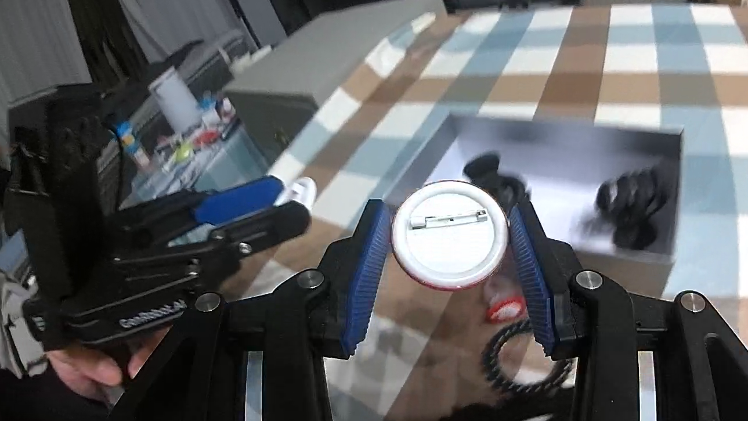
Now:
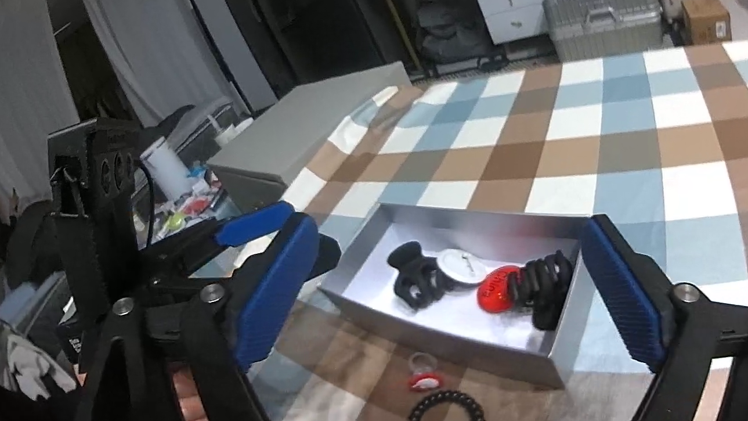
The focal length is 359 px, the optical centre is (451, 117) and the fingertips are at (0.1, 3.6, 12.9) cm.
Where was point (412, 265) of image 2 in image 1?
[486, 179]
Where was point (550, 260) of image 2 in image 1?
[647, 174]
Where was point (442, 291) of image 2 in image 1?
[518, 208]
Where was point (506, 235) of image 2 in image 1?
[592, 149]
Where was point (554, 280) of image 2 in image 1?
[649, 195]
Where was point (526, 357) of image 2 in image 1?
[644, 266]
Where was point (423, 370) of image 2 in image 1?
[502, 296]
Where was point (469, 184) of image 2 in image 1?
[528, 106]
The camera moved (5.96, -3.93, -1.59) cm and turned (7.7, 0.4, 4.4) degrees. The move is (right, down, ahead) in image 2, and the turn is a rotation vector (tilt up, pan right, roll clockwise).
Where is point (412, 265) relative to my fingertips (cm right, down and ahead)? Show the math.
Match in image 1: (486, 179)
Lens distortion: small
Without the rotation = (486, 179) rotated by (-7.7, -0.4, -4.4) degrees = (491, 227)
Parallax in x = 491 − 412 = 79 px
Pixels from centre = 491 − 451 = 40 px
Depth = (focal length × move right − pixels from centre × move ahead) ÷ parallax = (359 × 5.96 − 40 × (-1.59)) ÷ 79 = (2139.64 − (-63.6)) ÷ 79 = 2203.24 ÷ 79 = 27.9 cm
Right of the camera ≈ -3.2 cm
Down from the camera ≈ 12.2 cm
From the fingertips = (right, down, depth) − fingertips = (-3.2, 12.2, 27.9) − (0.1, 3.6, 12.9) = (-3.3, 8.6, 15.0) cm
Would closing now pinch that exact spot? no
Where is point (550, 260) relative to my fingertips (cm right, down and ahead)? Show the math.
Match in image 1: (647, 174)
Lens distortion: too large to triangulate
Depth ≈ 21.1 cm
Right of the camera ≈ 6.4 cm
Down from the camera ≈ 9.1 cm
From the fingertips = (right, down, depth) − fingertips = (6.4, 9.1, 21.1) − (0.1, 3.6, 12.9) = (6.3, 5.5, 8.2) cm
Would closing now pinch that exact spot? no
